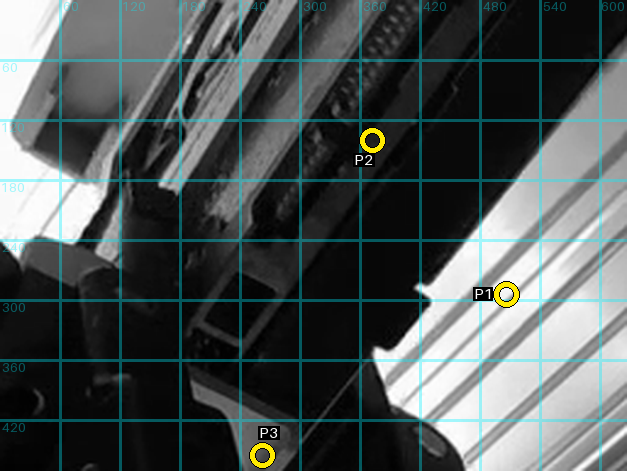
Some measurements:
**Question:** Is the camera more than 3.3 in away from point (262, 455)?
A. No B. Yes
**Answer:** B. Yes

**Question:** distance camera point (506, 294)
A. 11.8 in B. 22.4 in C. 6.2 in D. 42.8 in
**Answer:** B. 22.4 in

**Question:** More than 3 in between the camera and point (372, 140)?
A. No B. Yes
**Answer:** B. Yes

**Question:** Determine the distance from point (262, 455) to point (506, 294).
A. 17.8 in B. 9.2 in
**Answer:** A. 17.8 in

